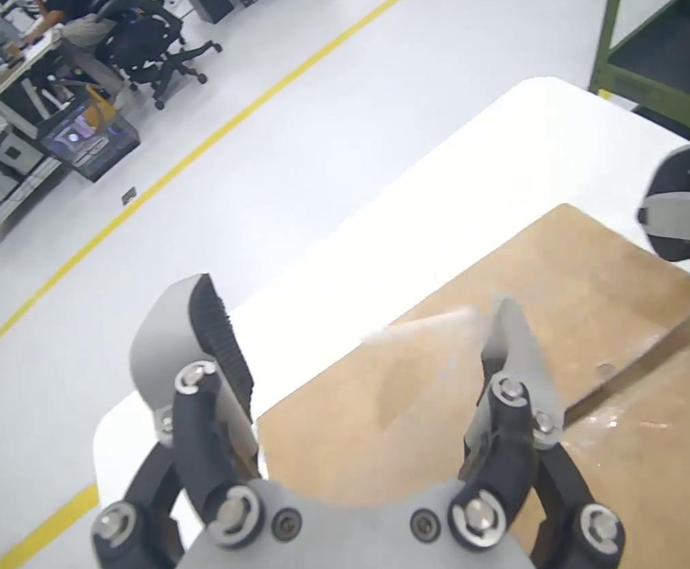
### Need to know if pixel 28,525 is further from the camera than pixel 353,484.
yes

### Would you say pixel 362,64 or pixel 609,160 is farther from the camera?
I'd go with pixel 362,64.

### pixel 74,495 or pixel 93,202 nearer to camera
Pixel 74,495 is closest.

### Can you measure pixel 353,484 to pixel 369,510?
My estimate is 18 cm.

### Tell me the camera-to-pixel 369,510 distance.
Around 6 cm.

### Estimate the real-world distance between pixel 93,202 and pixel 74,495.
Close to 180 cm.

